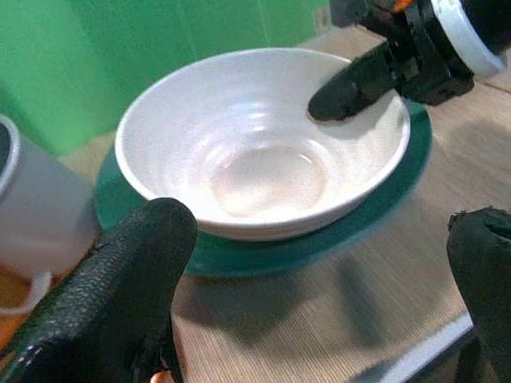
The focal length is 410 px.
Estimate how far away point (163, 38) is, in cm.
36.5
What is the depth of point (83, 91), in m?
0.356
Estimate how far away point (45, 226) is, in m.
0.222
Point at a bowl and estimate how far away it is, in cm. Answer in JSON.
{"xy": [221, 137], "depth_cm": 28.9}
